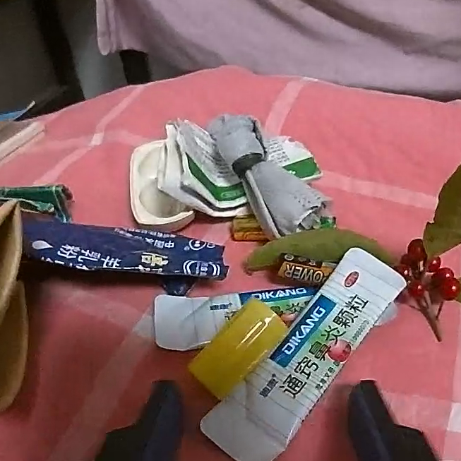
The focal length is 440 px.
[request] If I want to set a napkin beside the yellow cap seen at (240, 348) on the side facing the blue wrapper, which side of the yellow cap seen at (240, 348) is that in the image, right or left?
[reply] left
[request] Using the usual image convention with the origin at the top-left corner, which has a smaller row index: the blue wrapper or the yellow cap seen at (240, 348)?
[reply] the blue wrapper
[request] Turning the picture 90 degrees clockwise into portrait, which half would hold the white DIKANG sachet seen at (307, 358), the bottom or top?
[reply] bottom
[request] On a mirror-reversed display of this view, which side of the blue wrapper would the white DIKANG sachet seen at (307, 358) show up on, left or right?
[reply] left
